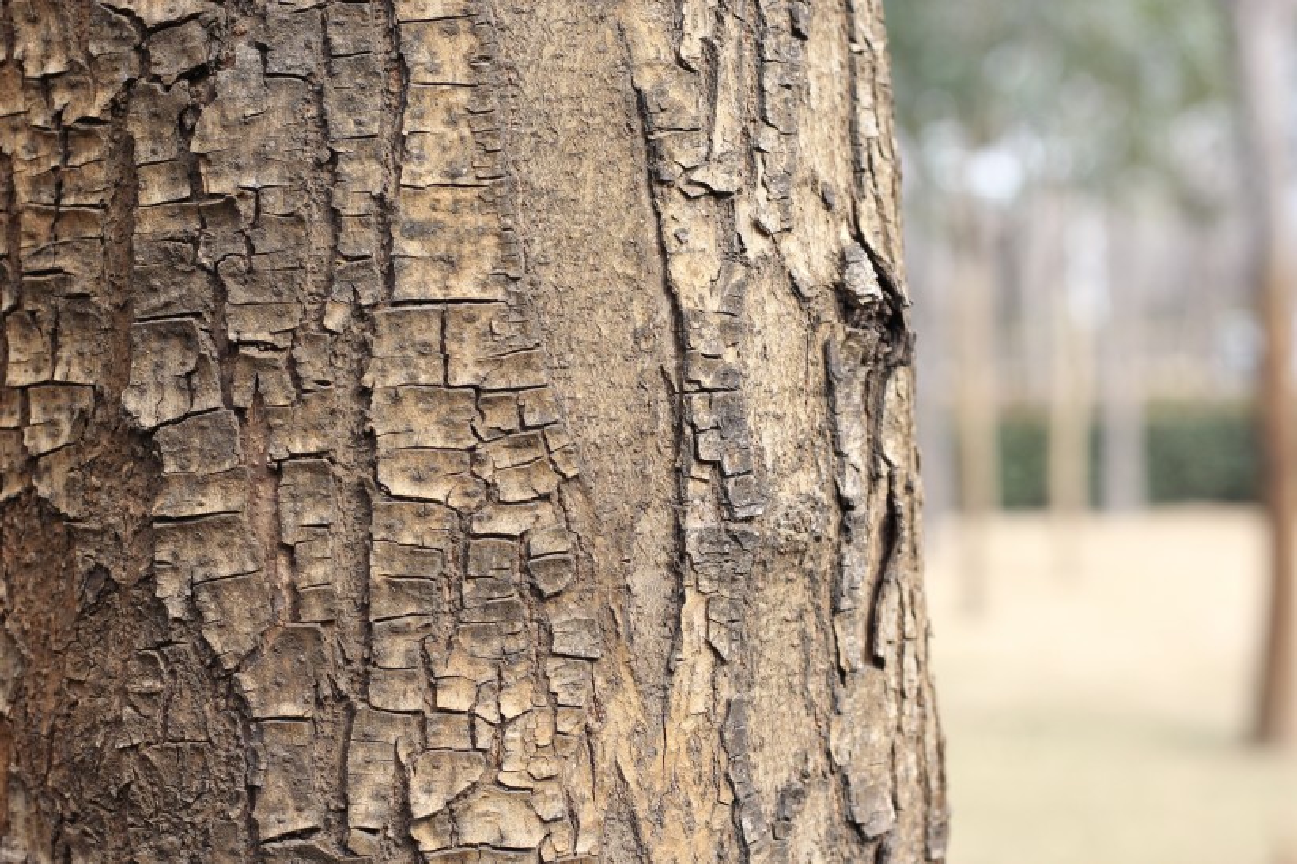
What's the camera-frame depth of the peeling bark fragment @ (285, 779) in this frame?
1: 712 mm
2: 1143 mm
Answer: 1
